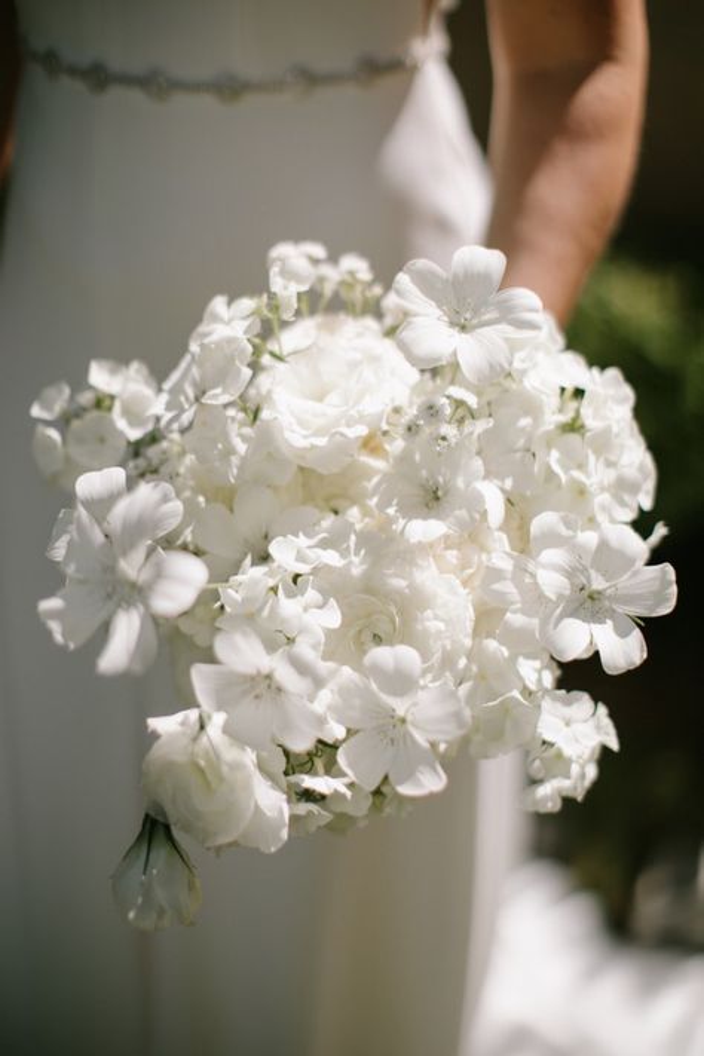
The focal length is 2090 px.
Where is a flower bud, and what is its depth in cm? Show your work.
Location: (156, 880)
Edges: (150, 814), (161, 927)
Apparent size = √((161 - 150)² + (927 - 814)²) = 114 px
Physical size ≈ 4.1 cm
Depth = focal length · physical size / apparent size = 2090 · 4.1 / 114 = 75.2 cm
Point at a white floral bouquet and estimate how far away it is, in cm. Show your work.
Location: (352, 551)
Edges: (115, 878), (578, 355)
Apparent size = √((578 - 115)² + (878 - 355)²) = 698 px
Physical size ≈ 26.4 cm
Depth = focal length · physical size / apparent size = 2090 · 26.4 / 698 = 79.0 cm
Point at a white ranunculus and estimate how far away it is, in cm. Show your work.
Location: (395, 603)
Edges: (317, 569), (471, 637)
Apparent size = √((471 - 317)² + (637 - 569)²) = 168 px
Physical size ≈ 6.3 cm
Depth = focal length · physical size / apparent size = 2090 · 6.3 / 168 = 78.4 cm
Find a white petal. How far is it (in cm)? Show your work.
Location: (143, 517)
Edges: (113, 541), (174, 492)
Apparent size = √((174 - 113)² + (541 - 492)²) = 78 px
Physical size ≈ 2.8 cm
Depth = focal length · physical size / apparent size = 2090 · 2.8 / 78 = 75.0 cm
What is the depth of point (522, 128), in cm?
109.3
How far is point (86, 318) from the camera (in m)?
1.028
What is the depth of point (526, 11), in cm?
108.0
